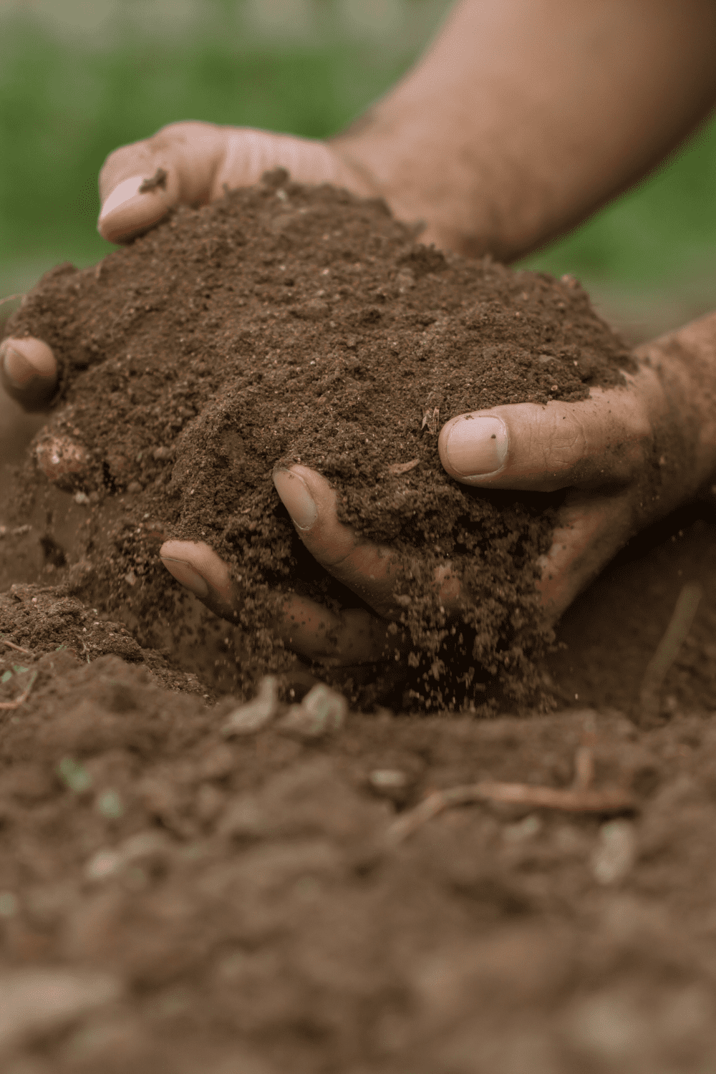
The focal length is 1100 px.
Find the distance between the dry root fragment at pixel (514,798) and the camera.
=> Somewhere near 11.9 inches.
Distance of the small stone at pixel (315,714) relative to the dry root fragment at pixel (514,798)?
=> The distance is about 2.6 inches.
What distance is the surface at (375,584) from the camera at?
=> Roughly 18.2 inches from the viewpoint.
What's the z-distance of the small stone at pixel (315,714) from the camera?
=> It's roughly 13.0 inches from the lens.
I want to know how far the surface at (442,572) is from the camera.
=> 17.8 inches.
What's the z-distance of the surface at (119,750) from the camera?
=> Its depth is about 12.4 inches.
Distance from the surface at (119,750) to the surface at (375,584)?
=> I'd say 6.6 inches.
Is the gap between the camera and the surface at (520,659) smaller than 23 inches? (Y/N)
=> Y
